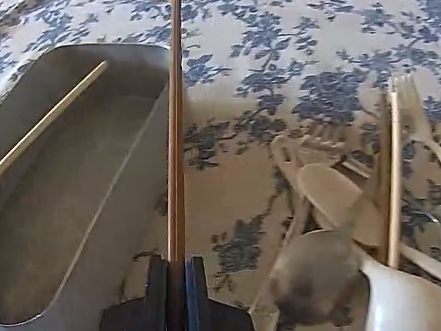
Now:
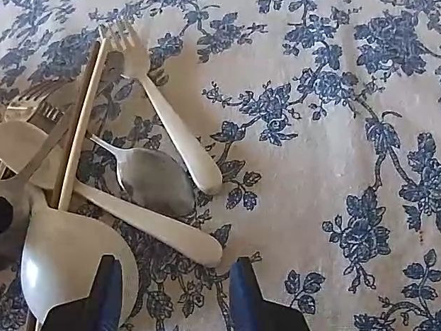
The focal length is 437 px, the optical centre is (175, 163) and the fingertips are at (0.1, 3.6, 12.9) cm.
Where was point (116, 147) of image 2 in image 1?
[421, 209]
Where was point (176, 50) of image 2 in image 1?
out of view
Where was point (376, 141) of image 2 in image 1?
out of view
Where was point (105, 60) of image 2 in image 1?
[398, 117]
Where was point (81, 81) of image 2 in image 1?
[364, 131]
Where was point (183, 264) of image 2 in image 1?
out of view
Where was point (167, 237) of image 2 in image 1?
out of view
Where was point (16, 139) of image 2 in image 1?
[323, 186]
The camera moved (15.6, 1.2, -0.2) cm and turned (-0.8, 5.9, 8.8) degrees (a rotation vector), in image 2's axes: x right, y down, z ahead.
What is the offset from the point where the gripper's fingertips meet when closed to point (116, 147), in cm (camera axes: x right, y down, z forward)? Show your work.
Same point in image 1: (421, 209)
Lens distortion: too large to triangulate
Estimated depth ≈ 23.7 cm
Right of the camera = (x − centre x) × depth ÷ focal length = (116 − 175) × 23.7 ÷ 437 = -3.2 cm
Down from the camera = (y − centre y) × depth ÷ focal length = (147 − 163) × 23.7 ÷ 437 = -0.9 cm
Offset = (right, down, depth) − fingertips = (-3.2, -0.9, 23.7) − (0.1, 3.6, 12.9) = (-3.3, -4.5, 10.8) cm
Between the fingers? no
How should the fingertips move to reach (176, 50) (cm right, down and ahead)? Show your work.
Same point in image 1: out of view, so can't triangulate
Estimated depth ≈ 28.9 cm
Right of the camera = (x − centre x) × depth ÷ focal length = (176 − 175) × 28.9 ÷ 437 = 0.1 cm
Down from the camera = (y − centre y) × depth ÷ focal length = (50 − 163) × 28.9 ÷ 437 = -7.5 cm
Offset = (right, down, depth) − fingertips = (0.1, -7.5, 28.9) − (0.1, 3.6, 12.9) = (0.0, -11.1, 16.0) cm
Between the fingers? no
